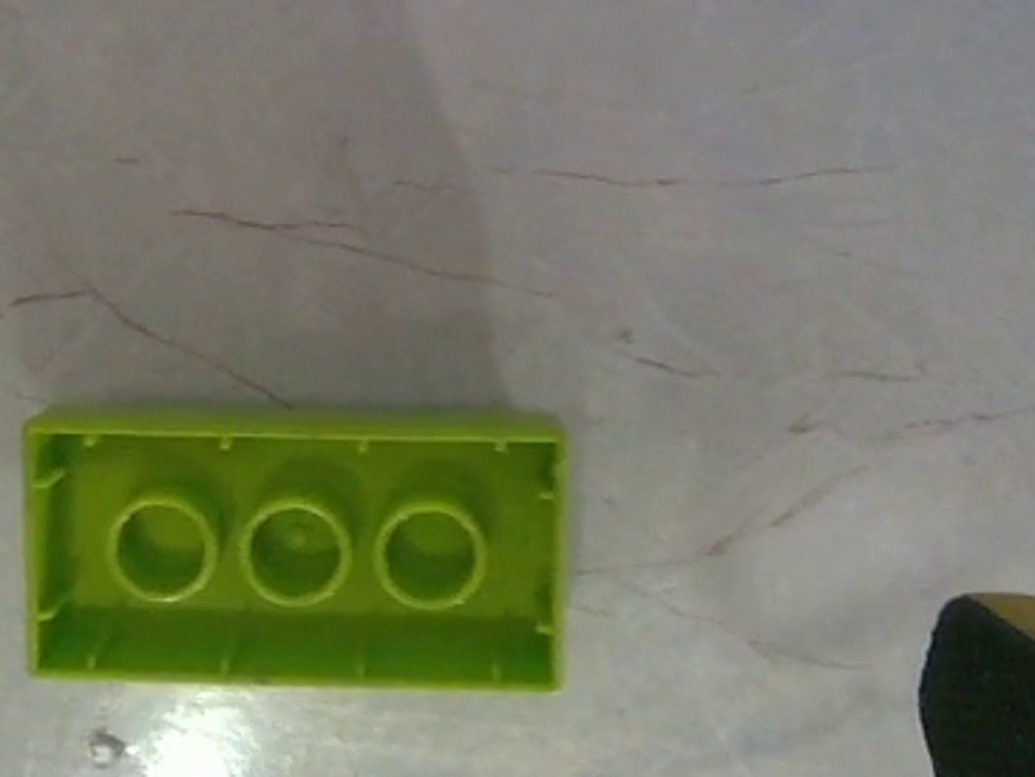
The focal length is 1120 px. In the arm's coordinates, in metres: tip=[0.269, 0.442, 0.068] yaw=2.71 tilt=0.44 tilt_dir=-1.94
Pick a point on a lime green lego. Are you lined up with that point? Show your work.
Lime green lego: pixel (202, 545)
Where the gripper would land: (421, 535)
Gap right in the picture: about -0.026 m
Gap up in the picture: about -0.002 m
Picture right, in the arm's axes = (cos(yaw), sin(yaw)) = (cos(2.71), sin(2.71)) = (-0.908, 0.418)
Picture up, in the arm's axes = (-sin(yaw), cos(yaw)) = (-0.418, -0.908)
Move = gap right * picture right + gap up * picture up = -0.026 * (-0.908, 0.418) + (-0.002) * (-0.418, -0.908) = (0.024, -0.009) m
Goal = tip + move = (0.269, 0.442) + (0.024, -0.009) = (0.293, 0.433) m
Distance to move = sqrt(0.024^2 + (-0.009)^2) = 0.026 m
Lined up (within 0.02 m)? 0.026 >= 0.02, so no
